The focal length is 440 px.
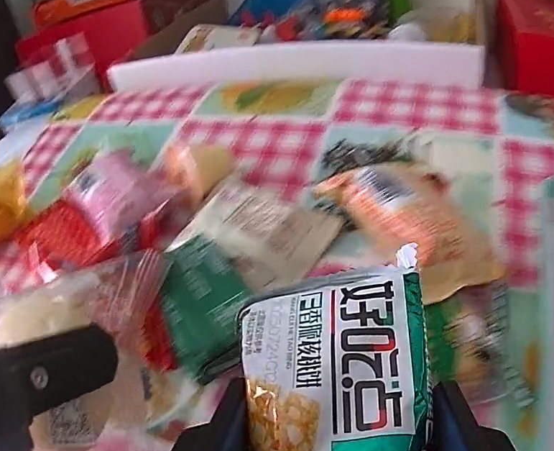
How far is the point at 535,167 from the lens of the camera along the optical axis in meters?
0.253

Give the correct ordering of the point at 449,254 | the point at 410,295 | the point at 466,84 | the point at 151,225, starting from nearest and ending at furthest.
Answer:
the point at 410,295 < the point at 449,254 < the point at 151,225 < the point at 466,84

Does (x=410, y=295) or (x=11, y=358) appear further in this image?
(x=410, y=295)

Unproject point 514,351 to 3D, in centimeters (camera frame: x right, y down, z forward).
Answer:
(10.8, 5.6, 17.5)

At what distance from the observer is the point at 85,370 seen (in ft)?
0.352

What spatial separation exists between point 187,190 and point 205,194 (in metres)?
0.013

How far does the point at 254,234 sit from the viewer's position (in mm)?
239

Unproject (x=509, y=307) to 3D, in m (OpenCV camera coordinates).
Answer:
(0.113, 0.039, 0.192)

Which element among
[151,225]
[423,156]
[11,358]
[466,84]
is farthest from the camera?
[466,84]

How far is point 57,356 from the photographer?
9.8 cm

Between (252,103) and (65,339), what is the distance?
28.9 centimetres

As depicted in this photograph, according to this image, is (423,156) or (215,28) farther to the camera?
(215,28)

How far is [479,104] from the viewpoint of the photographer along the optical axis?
30.5 centimetres

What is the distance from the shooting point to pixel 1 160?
1.474 ft

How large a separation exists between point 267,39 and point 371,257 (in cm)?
42.8

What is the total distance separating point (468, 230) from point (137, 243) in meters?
0.156

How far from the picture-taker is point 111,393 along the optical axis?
119 millimetres

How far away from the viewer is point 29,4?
2.561 ft

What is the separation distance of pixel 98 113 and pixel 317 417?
0.404 meters

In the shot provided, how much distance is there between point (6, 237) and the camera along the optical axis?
320mm

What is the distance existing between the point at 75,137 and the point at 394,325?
1.274 ft

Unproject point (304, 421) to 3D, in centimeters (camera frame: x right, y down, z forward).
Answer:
(0.6, 4.6, 9.7)

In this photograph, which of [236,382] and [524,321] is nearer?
[236,382]
